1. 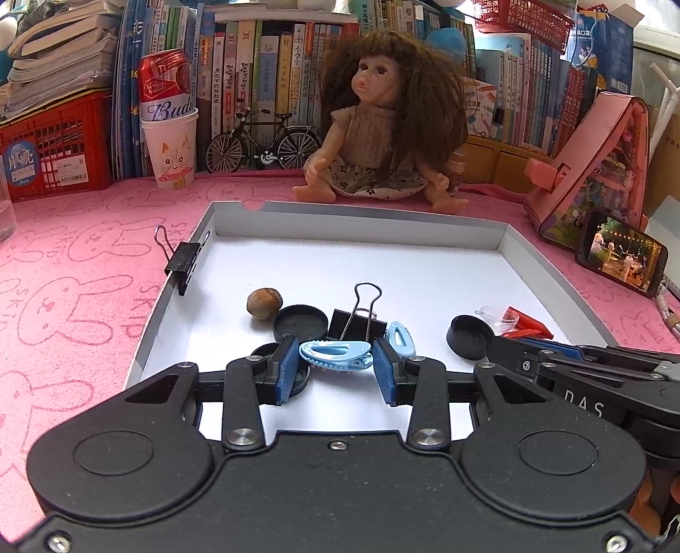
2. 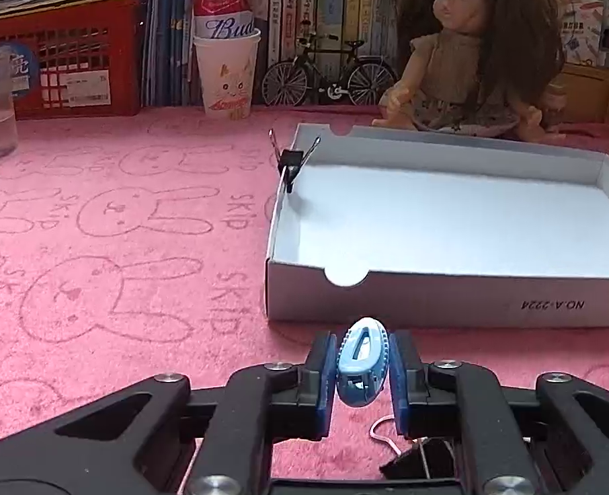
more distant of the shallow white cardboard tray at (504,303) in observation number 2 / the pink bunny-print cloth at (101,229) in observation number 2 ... the pink bunny-print cloth
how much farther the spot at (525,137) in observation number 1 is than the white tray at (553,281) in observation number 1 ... 10 inches
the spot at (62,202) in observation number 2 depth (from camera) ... 14 inches
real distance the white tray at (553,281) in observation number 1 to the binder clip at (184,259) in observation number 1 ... 12 inches
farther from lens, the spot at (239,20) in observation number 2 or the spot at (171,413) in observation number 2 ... the spot at (239,20) in observation number 2
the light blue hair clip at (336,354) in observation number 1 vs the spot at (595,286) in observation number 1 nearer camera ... the light blue hair clip at (336,354) in observation number 1
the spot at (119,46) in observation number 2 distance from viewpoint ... 21 inches
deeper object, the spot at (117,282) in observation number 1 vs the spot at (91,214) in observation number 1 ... the spot at (91,214) in observation number 1
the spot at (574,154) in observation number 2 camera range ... 17 inches
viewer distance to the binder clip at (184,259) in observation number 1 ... 7 inches
